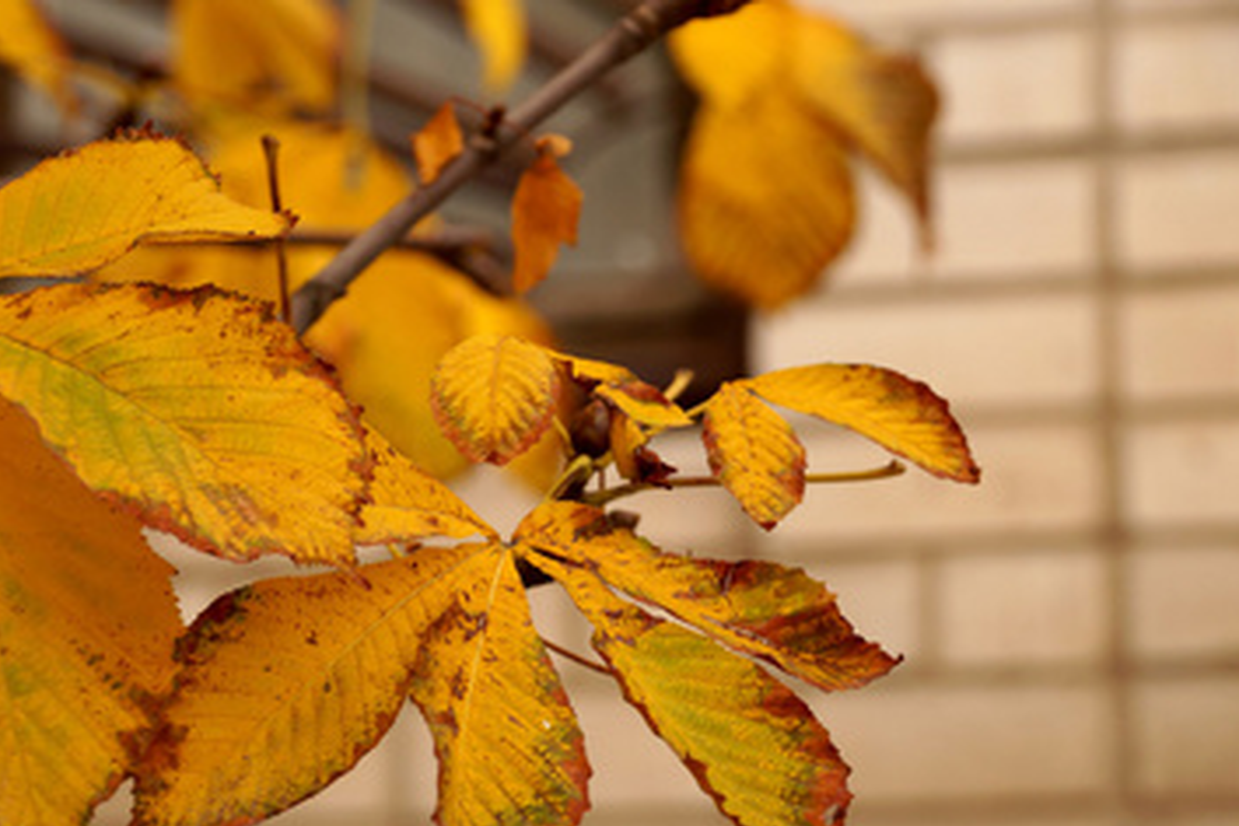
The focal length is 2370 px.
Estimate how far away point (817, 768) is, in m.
0.494
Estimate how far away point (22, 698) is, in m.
0.478
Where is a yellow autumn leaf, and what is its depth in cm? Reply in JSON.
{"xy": [22, 642], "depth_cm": 47.9}
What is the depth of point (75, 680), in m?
0.481
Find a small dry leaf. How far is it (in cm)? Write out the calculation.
Pixel: (544, 215)
Edge pixels: (526, 288), (558, 138)
Apparent size = sqrt((558 - 526)**2 + (288 - 138)**2) = 153 px
True size ~ 4.0 cm
Distance from the camera = focal length * true size / apparent size = 2370 * 4.0 / 153 = 62.0 cm
